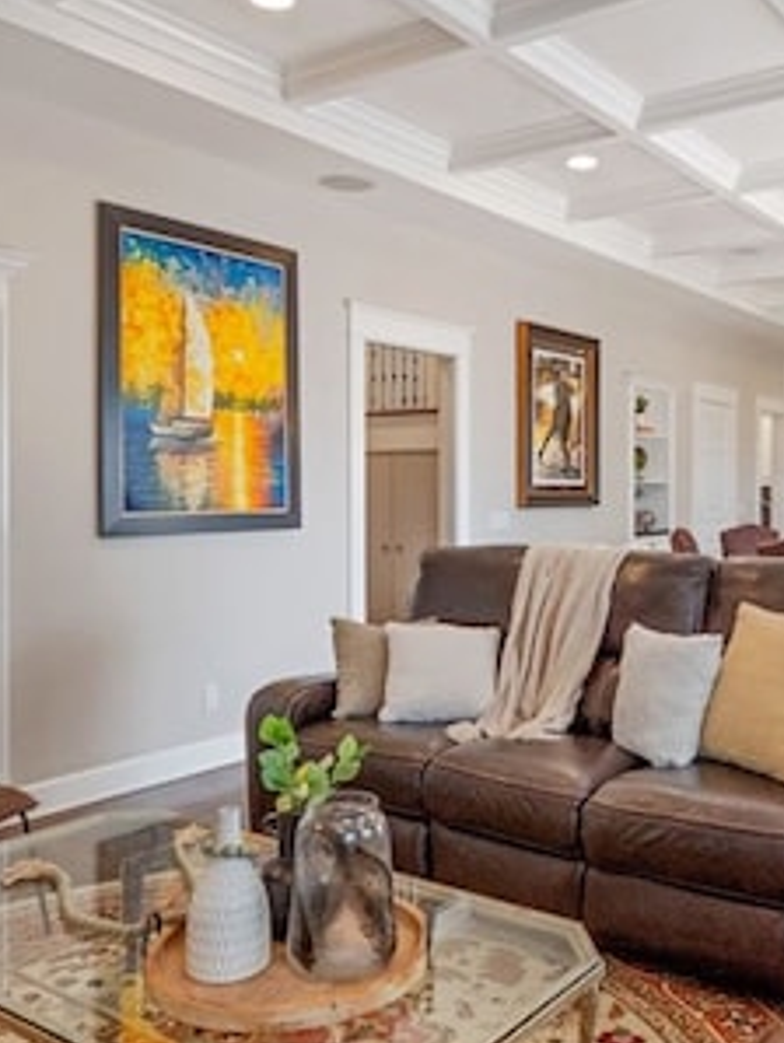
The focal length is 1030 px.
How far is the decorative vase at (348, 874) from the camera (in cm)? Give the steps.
Opposite edges: (342, 789), (341, 982)
True span ≈ 32.4 cm
Span in pixels = √((342 - 341)² + (982 - 789)²) = 193 px
Distance = focal length × true span / span in pixels = 1030 × 32.4 / 193 = 172.9 cm
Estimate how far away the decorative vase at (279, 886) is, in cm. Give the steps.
Opposite edges: (285, 813), (275, 940)
True span ≈ 22.8 cm
Span in pixels = √((285 - 275)² + (940 - 813)²) = 127 px
Distance = focal length × true span / span in pixels = 1030 × 22.8 / 127 = 184.9 cm
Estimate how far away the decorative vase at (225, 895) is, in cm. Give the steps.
Opposite edges: (221, 807), (230, 985)
True span ≈ 29.7 cm
Span in pixels = √((230 - 221)² + (985 - 807)²) = 178 px
Distance = focal length × true span / span in pixels = 1030 × 29.7 / 178 = 171.9 cm
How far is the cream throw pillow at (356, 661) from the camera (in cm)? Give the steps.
Opposite edges: (359, 619), (361, 719)
True span ≈ 32.9 cm
Span in pixels = √((361 - 359)² + (719 - 619)²) = 100 px
Distance = focal length × true span / span in pixels = 1030 × 32.9 / 100 = 338.9 cm
